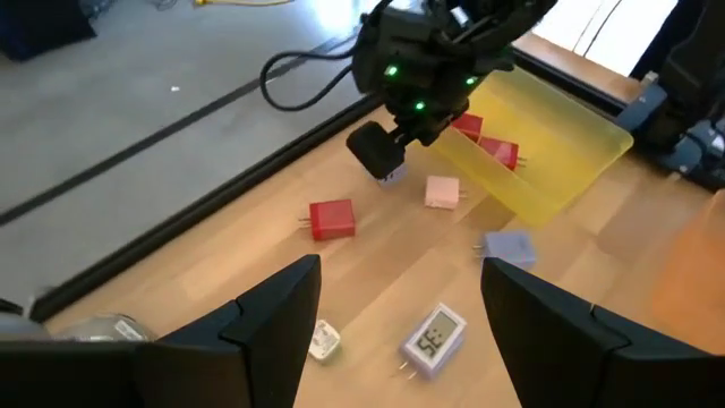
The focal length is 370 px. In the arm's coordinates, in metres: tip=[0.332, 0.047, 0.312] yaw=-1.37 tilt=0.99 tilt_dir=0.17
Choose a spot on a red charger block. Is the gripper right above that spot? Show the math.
Red charger block: pixel (331, 213)
Where the gripper would land: below the picture
Gap right in the picture ≈ -0.042 m
Gap up in the picture ≈ 0.227 m
Picture right, in the arm's axes = (cos(yaw), sin(yaw)) = (cos(-1.37), sin(-1.37)) = (0.199, -0.980)
Picture up, in the arm's axes = (-sin(yaw), cos(yaw)) = (0.980, 0.199)
Move = gap right * picture right + gap up * picture up = -0.042 * (0.199, -0.980) + 0.227 * (0.980, 0.199) = (0.214, 0.086) m
Target = tip + move = (0.332, 0.047) + (0.214, 0.086) = (0.546, 0.133) m
Length of the move = sqrt(0.214^2 + 0.086^2) = 0.231 m
Lined up (within 0.02 m)? 0.231 >= 0.02, so no
